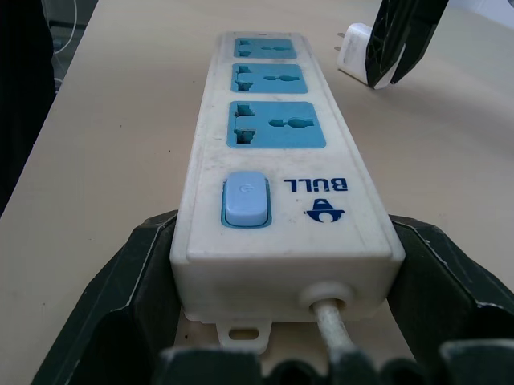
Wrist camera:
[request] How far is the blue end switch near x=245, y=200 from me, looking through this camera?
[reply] 7.7 cm
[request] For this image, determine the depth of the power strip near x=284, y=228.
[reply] 7.5 cm
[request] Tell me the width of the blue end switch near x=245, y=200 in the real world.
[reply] 1.0 cm
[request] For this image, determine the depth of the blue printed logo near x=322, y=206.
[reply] 8.1 cm
